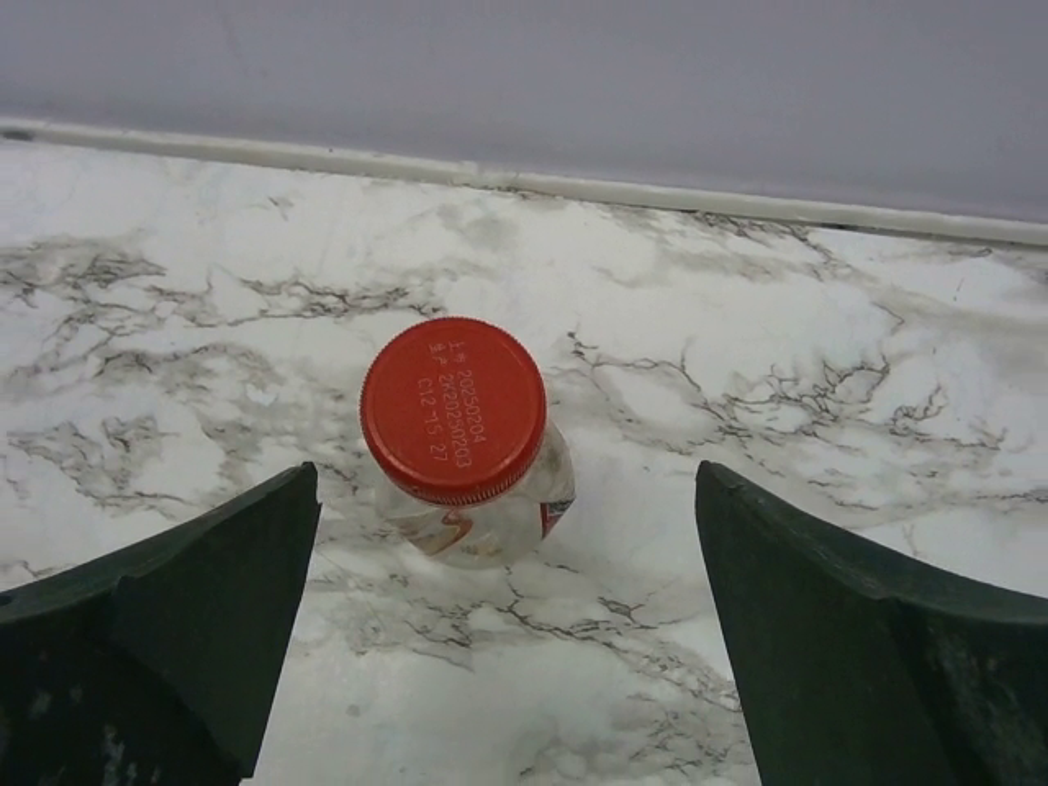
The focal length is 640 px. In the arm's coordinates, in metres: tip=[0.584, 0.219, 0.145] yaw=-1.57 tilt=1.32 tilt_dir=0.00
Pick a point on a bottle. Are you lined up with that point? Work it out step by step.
Bottle: at (467, 449)
Where the gripper would land if lowered vertically: (503, 481)
Error right in the picture ≈ -0.006 m
Error up in the picture ≈ 0.000 m
Picture right, in the arm's axes = (cos(yaw), sin(yaw)) = (cos(-1.57), sin(-1.57)) = (0.001, -1.000)
Picture up, in the arm's axes = (-sin(yaw), cos(yaw)) = (1.000, 0.001)
Move = error right × picture right + error up × picture up = -0.006 × (0.001, -1.000) + 0.000 × (1.000, 0.001) = (0.000, 0.006) m
Target = tip + move = (0.584, 0.219) + (0.000, 0.006) = (0.584, 0.225) m
Distance to move = √(0.000² + 0.006²) = 0.006 m
Lined up (within 0.02 m)? 0.006 < 0.02, so yes
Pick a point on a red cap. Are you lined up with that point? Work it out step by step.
Red cap: at (452, 397)
Where the gripper would land if lowered vertically: (503, 481)
Error right in the picture ≈ -0.009 m
Error up in the picture ≈ 0.011 m
Picture right, in the arm's axes = (cos(yaw), sin(yaw)) = (cos(-1.57), sin(-1.57)) = (0.001, -1.000)
Picture up, in the arm's axes = (-sin(yaw), cos(yaw)) = (1.000, 0.001)
Move = error right × picture right + error up × picture up = -0.009 × (0.001, -1.000) + 0.011 × (1.000, 0.001) = (0.011, 0.009) m
Target = tip + move = (0.584, 0.219) + (0.011, 0.009) = (0.595, 0.228) m
Distance to move = √(0.011² + 0.009²) = 0.014 m
Lined up (within 0.02 m)? 0.014 < 0.02, so yes
